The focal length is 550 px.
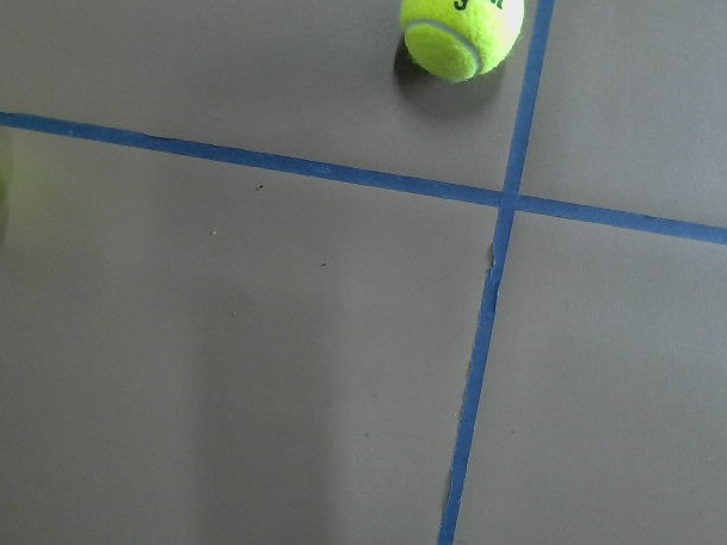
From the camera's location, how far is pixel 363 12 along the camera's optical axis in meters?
0.348

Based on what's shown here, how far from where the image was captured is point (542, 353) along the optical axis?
0.355m

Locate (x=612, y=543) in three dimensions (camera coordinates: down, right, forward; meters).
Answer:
(0.177, 0.163, 0.359)

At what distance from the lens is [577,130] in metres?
0.347

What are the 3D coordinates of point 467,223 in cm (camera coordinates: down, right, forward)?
(-3.1, 6.6, 35.2)

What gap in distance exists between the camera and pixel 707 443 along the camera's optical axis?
1.160 ft

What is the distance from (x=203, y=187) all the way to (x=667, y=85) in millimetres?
300

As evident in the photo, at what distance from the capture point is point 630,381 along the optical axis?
0.353m

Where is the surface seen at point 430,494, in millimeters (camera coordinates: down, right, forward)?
(146, 44, 362)

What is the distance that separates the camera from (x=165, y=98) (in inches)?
14.02

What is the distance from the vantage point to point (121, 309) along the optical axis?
364 mm

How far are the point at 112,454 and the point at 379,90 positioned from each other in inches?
11.74

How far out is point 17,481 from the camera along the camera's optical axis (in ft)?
1.223

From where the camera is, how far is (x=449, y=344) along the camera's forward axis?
0.357 metres

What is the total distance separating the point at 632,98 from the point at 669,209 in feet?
0.240

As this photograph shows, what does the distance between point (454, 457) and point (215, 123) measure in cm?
26.6

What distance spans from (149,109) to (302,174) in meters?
0.108

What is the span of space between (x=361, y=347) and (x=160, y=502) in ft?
0.562
